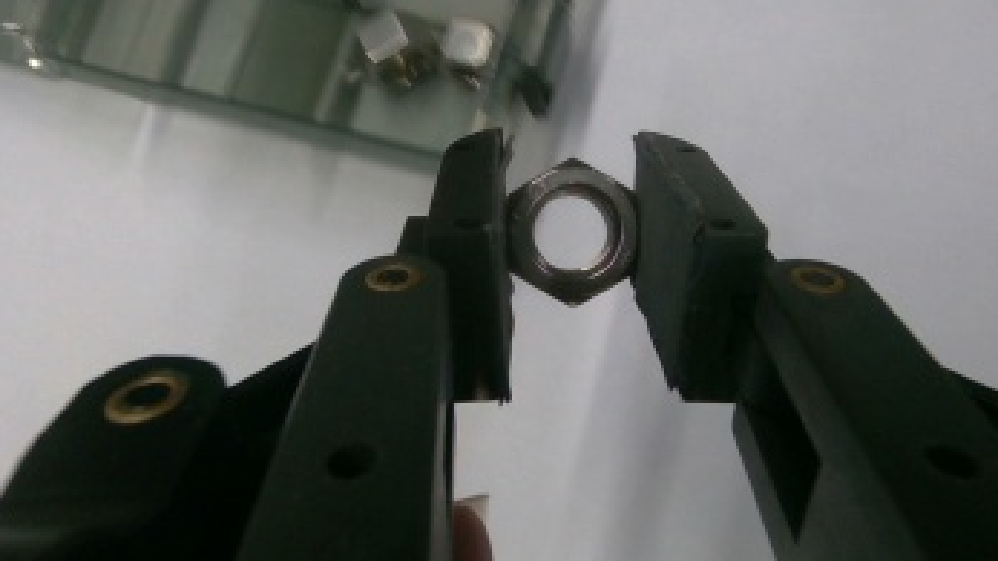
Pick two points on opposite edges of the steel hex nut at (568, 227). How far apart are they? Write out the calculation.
Physical span ≈ 2.1 cm
Endpoints: (538, 176), (606, 290)
Span in pixels = sqrt((606 - 538)^2 + (290 - 176)^2) = 133 px
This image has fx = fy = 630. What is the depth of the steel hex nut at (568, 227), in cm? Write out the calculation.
Distance from the camera = focal length * physical span / span in pixels = 630 * 2.1 / 133 = 9.9 cm
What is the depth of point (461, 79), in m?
0.183
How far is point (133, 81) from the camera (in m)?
0.175
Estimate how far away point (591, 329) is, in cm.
17.1
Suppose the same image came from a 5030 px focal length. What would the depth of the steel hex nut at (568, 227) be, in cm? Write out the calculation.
Distance from the camera = focal length * physical span / span in pixels = 5030 * 2.1 / 133 = 79.4 cm
